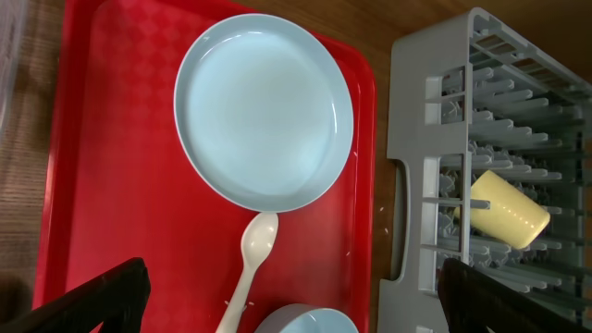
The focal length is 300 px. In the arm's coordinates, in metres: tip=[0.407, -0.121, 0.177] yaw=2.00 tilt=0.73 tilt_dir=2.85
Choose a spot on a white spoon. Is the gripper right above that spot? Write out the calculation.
White spoon: pixel (260, 234)
Where the gripper would land: (183, 219)
Gap right in the picture ≈ 0.067 m
Gap up in the picture ≈ -0.015 m
Picture right, in the arm's axes = (cos(yaw), sin(yaw)) = (cos(2.00), sin(2.00)) = (-0.416, 0.909)
Picture up, in the arm's axes = (-sin(yaw), cos(yaw)) = (-0.909, -0.416)
Move = gap right × picture right + gap up × picture up = 0.067 × (-0.416, 0.909) + (-0.015) × (-0.909, -0.416) = (-0.014, 0.067) m
Target = tip + move = (0.407, -0.121) + (-0.014, 0.067) = (0.393, -0.054) m
Length of the move = √((-0.014)² + 0.067²) = 0.068 m
Lined up (within 0.02 m)? 0.068 ≥ 0.02, so no
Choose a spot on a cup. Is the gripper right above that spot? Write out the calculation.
Cup: pixel (514, 220)
Where the gripper would land: (183, 219)
Gap right in the picture ≈ 0.344 m
Gap up in the picture ≈ -0.007 m
Picture right, in the arm's axes = (cos(yaw), sin(yaw)) = (cos(2.00), sin(2.00)) = (-0.416, 0.909)
Picture up, in the arm's axes = (-sin(yaw), cos(yaw)) = (-0.909, -0.416)
Move = gap right × picture right + gap up × picture up = 0.344 × (-0.416, 0.909) + (-0.007) × (-0.909, -0.416) = (-0.137, 0.316) m
Target = tip + move = (0.407, -0.121) + (-0.137, 0.316) = (0.270, 0.195) m
Length of the move = √((-0.137)² + 0.316²) = 0.344 m
Lined up (within 0.02 m)? 0.344 ≥ 0.02, so no
